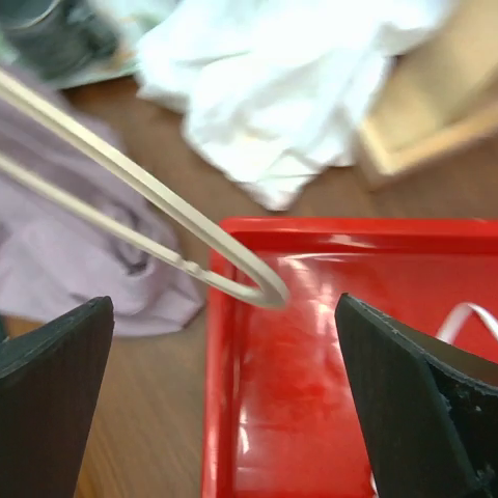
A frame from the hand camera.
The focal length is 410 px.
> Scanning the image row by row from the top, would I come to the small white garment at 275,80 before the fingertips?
Yes.
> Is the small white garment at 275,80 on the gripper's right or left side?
Going by the photo, right.
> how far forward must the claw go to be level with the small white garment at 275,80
About 26.0 cm.
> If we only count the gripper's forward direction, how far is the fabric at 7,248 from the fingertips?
The fabric at 7,248: 18.5 cm.
